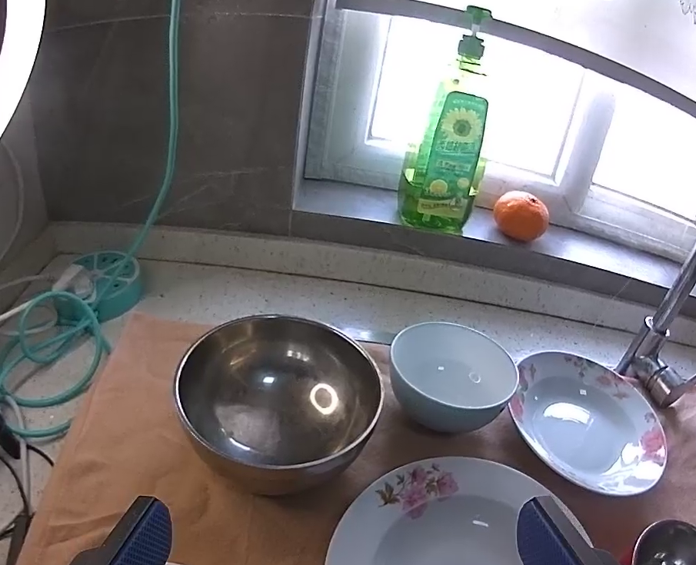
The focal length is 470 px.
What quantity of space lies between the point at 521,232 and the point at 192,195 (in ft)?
1.397

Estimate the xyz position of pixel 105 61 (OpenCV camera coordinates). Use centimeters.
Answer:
(-28.1, -27.8, 47.0)

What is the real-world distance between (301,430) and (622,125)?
688 mm

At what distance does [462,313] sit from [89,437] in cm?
45.8

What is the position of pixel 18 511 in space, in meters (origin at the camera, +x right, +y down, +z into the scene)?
(-0.275, 0.175, 0.286)

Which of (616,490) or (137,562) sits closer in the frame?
(137,562)

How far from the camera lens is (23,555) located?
22.9 cm

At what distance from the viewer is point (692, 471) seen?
0.375 m

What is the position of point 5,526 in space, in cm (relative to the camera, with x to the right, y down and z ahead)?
(-27.3, 17.7, 26.2)

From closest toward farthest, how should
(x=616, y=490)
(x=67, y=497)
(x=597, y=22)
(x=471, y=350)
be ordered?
(x=67, y=497)
(x=616, y=490)
(x=471, y=350)
(x=597, y=22)

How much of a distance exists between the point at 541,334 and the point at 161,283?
1.626 ft

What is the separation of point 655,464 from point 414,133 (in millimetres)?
525

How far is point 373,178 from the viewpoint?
672 mm

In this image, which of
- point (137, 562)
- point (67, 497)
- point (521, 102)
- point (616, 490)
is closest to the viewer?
point (137, 562)

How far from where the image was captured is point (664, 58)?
486mm

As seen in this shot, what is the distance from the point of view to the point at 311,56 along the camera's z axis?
50.1 cm

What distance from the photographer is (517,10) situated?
1.594 ft

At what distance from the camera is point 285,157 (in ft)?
1.781

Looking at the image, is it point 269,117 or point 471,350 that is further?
point 269,117

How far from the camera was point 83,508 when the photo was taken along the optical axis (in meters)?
0.271

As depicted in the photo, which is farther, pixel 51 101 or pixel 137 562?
pixel 51 101

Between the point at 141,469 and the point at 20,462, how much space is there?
136mm

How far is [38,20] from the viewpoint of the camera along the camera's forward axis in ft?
0.842
